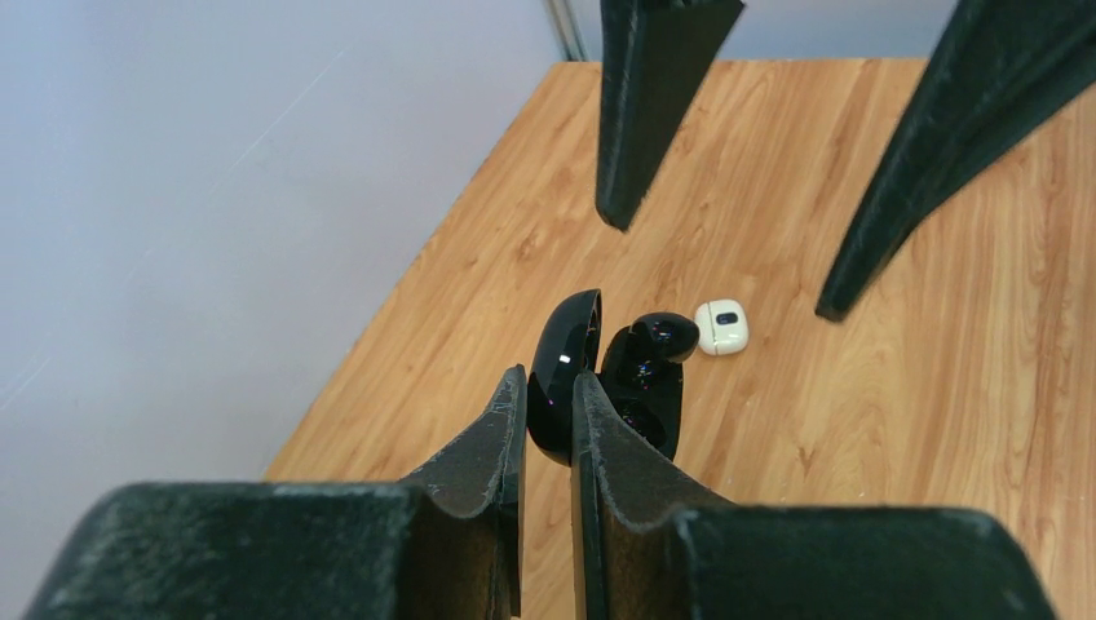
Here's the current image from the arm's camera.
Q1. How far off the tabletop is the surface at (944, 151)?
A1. Its height is 38.3 centimeters.

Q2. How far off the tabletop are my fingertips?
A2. I'd estimate 33.2 centimeters.

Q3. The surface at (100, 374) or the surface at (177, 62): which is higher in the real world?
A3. It's the surface at (177, 62).

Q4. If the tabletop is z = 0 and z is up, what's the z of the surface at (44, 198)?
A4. It's 31.0 centimeters up.

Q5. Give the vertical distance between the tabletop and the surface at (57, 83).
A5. Its height is 35.6 centimeters.

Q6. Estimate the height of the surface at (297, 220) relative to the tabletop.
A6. Its height is 15.3 centimeters.

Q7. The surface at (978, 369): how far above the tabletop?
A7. Its height is 0.0 centimeters.

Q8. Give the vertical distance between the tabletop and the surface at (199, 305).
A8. It's 17.2 centimeters up.

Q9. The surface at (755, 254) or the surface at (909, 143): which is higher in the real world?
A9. It's the surface at (909, 143).

